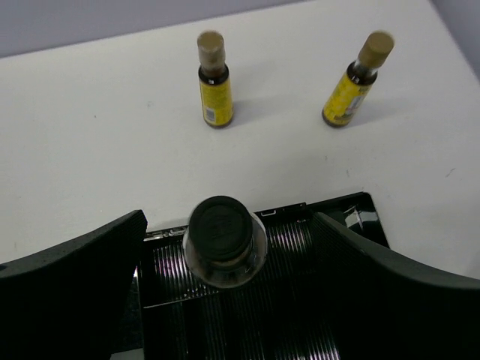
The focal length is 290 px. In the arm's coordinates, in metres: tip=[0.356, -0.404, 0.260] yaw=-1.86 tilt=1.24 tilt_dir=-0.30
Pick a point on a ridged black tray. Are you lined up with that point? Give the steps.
Ridged black tray: at (271, 318)
Going straight down, the gripper lands at: (227, 216)
Error right in the picture ~ 0.049 m
Error up in the picture ~ -0.066 m
Picture right, in the arm's axes = (cos(yaw), sin(yaw)) = (cos(-1.86), sin(-1.86)) = (-0.285, -0.958)
Picture up, in the arm's axes = (-sin(yaw), cos(yaw)) = (0.958, -0.285)
Move = error right * picture right + error up * picture up = 0.049 * (-0.285, -0.958) + (-0.066) * (0.958, -0.285) = (-0.077, -0.028) m
Goal = tip + move = (0.356, -0.404) + (-0.077, -0.028) = (0.279, -0.432) m
Distance to move = sqrt((-0.077)**2 + (-0.028)**2) = 0.082 m
Lined up (within 0.02 m)? 0.082 >= 0.02, so no
